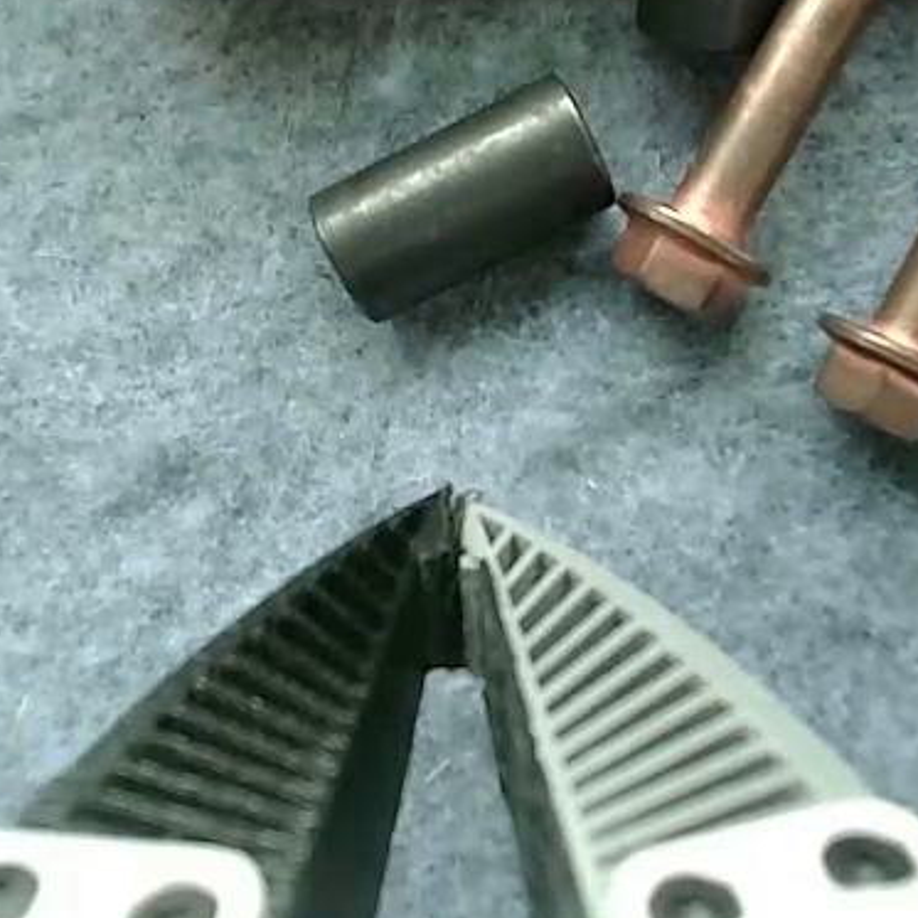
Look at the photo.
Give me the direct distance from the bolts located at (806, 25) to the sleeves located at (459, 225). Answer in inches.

1.8 inches

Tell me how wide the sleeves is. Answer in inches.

0.7 inches

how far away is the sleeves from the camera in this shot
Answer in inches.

5.1 inches

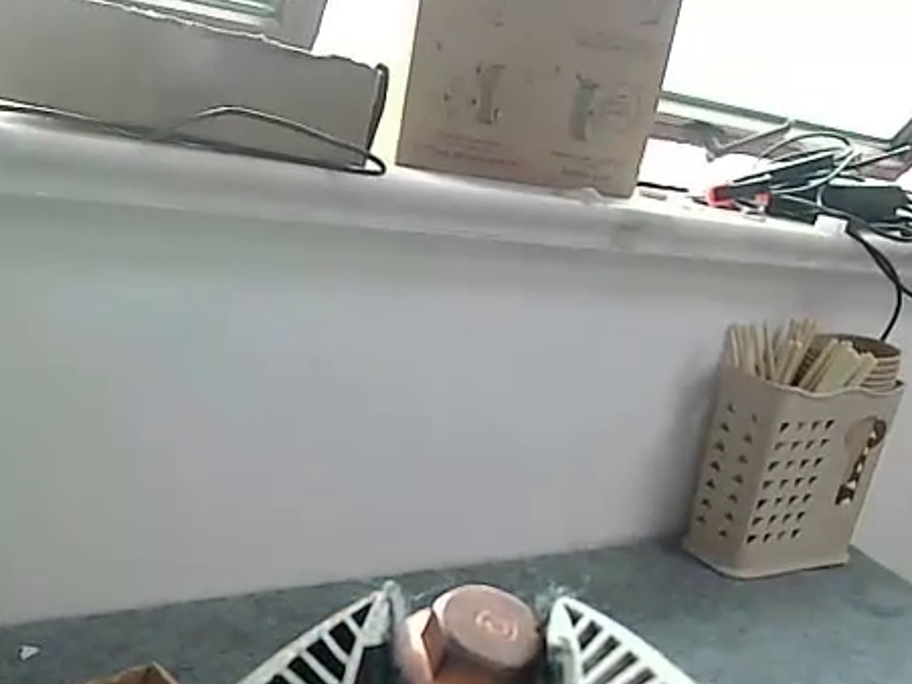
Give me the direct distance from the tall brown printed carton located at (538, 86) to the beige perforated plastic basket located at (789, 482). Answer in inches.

13.7 inches

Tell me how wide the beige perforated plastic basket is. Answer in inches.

5.7 inches

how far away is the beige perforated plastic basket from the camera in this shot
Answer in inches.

27.9 inches

